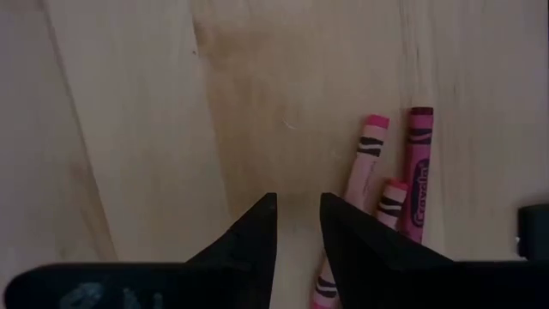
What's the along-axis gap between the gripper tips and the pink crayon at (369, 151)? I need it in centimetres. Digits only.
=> 1
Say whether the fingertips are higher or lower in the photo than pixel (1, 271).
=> higher
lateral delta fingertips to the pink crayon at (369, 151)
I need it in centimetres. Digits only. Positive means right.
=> +3
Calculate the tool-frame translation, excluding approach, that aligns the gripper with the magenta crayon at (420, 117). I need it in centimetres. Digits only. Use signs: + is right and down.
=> (+5, -3)
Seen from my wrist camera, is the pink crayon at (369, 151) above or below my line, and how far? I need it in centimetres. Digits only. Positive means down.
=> -2
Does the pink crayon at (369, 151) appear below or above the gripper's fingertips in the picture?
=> above
